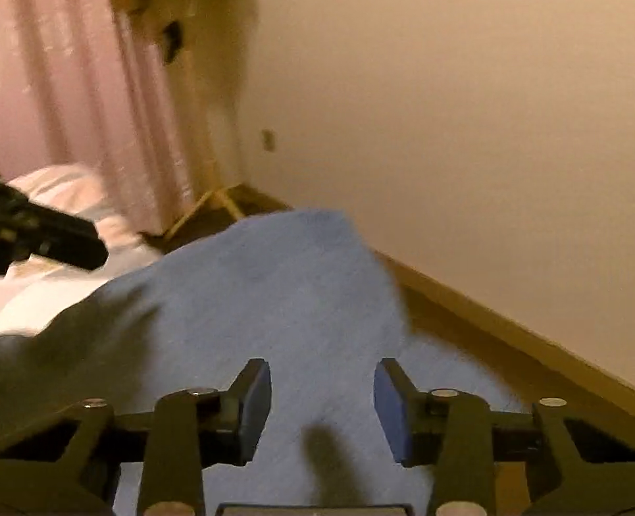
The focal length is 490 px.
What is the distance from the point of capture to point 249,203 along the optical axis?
7.315 feet

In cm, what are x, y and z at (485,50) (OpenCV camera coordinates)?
(38.7, -47.8, 101.5)

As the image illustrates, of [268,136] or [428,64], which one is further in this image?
[268,136]

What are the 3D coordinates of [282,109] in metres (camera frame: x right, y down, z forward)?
(-0.129, -0.550, 1.766)

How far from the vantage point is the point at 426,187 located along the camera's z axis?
4.472 feet

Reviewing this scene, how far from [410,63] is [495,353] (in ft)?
2.651

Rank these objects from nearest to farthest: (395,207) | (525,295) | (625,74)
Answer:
(625,74)
(525,295)
(395,207)

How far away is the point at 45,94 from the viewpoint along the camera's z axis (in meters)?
1.510

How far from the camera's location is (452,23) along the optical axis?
104.6cm

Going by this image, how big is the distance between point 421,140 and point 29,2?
4.693ft

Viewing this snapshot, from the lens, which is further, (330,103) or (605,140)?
(330,103)

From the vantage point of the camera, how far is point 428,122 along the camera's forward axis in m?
1.252

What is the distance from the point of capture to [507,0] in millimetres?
906

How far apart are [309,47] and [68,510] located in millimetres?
1607

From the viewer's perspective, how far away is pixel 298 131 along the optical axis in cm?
174.5

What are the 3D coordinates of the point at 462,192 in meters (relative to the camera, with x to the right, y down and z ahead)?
(0.385, -0.175, 1.266)

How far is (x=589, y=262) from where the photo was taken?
3.353 ft

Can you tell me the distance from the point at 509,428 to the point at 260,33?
70.82 inches

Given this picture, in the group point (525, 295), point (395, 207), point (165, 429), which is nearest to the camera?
point (165, 429)

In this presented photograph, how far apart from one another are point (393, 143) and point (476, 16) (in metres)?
0.481

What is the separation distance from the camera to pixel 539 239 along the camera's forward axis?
1.119 metres

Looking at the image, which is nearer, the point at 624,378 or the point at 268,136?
the point at 624,378

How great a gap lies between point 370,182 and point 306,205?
42.0 cm
